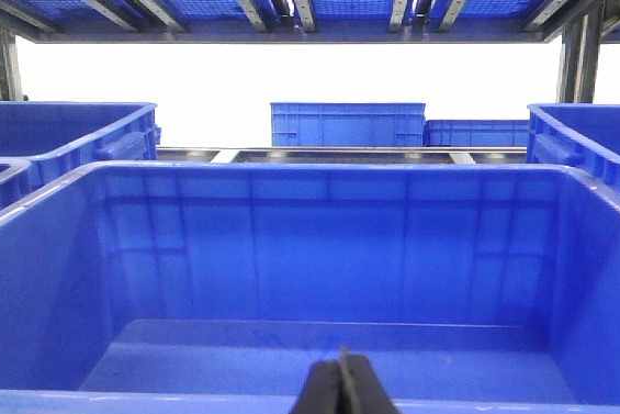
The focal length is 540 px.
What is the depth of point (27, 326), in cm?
37.5
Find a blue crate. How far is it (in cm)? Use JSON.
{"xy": [301, 123], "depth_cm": 151.3}
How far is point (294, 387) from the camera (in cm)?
44.6
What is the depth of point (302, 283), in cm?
51.6
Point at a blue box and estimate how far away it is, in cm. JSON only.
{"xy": [159, 321], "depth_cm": 53.5}
